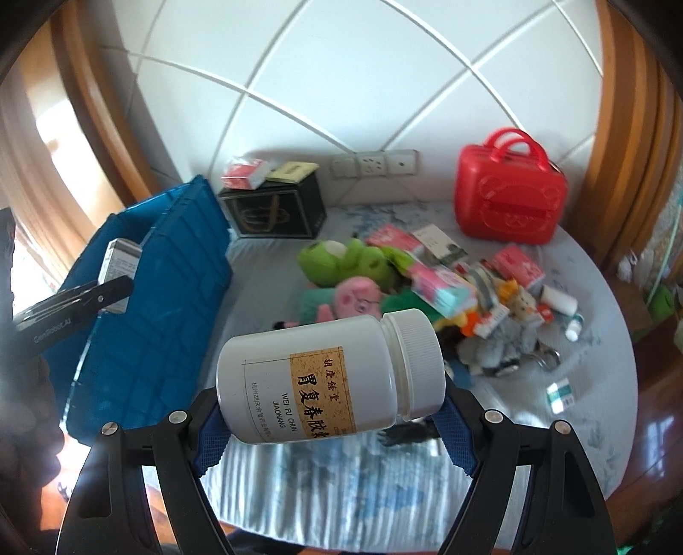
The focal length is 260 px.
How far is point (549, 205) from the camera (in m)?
0.427
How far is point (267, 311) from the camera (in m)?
0.579
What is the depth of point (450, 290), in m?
0.360
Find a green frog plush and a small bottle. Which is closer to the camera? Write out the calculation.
Green frog plush: at (328, 263), depth ≈ 49.8 cm
Small bottle: at (345, 376), depth ≈ 7.9 cm
Compare the depths: 7.9 < 49.8
Closer to the camera: small bottle
